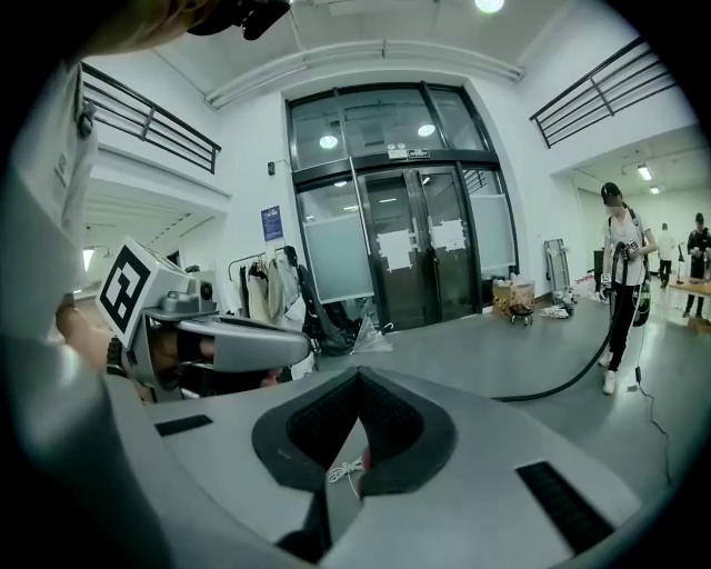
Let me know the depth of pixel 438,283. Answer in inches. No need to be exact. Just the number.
96

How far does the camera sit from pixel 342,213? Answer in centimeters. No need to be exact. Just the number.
240

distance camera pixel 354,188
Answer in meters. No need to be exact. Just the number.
2.32

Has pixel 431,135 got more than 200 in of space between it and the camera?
No.

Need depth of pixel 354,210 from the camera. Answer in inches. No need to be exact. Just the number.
94

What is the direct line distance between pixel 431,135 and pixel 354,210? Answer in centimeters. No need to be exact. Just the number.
200

